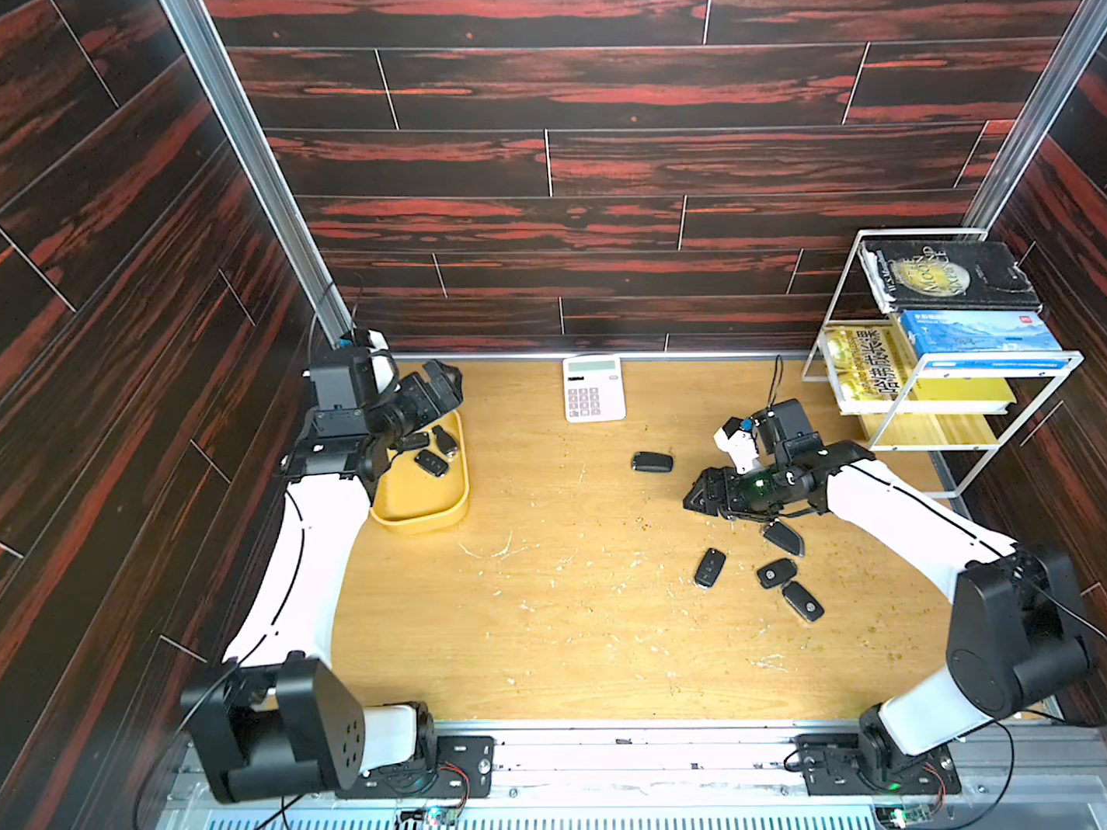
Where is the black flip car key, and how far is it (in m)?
(426, 461), 1.044 m
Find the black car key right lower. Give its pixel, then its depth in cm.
(812, 610), 87.7 cm
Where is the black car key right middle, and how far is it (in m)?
(771, 574), 0.911 m
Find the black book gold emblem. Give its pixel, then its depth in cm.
(906, 275), 85.4 cm
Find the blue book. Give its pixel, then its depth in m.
(943, 338), 0.770 m
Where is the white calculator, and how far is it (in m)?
(593, 384), 1.161 m
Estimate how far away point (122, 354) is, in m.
0.66
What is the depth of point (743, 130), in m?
0.87
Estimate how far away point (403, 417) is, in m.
0.69
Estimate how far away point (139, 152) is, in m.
0.69
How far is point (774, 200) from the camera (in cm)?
96.5
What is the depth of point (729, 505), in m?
0.77
